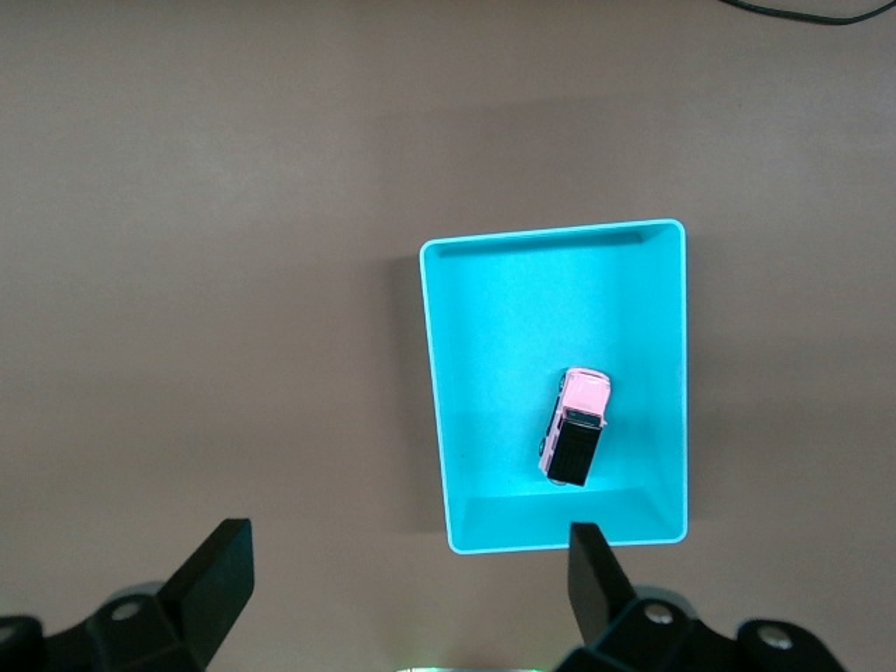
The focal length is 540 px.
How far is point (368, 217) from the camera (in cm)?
58.9
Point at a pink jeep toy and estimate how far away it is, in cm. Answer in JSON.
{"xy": [567, 448], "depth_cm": 57.1}
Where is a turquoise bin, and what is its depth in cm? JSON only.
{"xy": [524, 307], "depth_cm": 59.9}
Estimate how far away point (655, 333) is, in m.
0.544
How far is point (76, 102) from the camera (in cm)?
58.3
